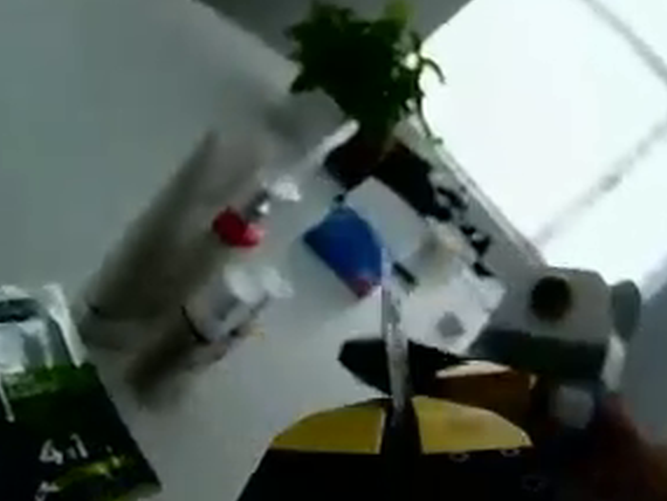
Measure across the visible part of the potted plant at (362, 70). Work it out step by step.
True span ~ 32.4 cm
Opposite edges: (334, 5), (392, 138)
Span in pixels = sqrt((392 - 334)**2 + (138 - 5)**2) = 145 px
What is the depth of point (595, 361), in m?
0.23
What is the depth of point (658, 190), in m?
2.06
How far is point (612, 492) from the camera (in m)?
0.24
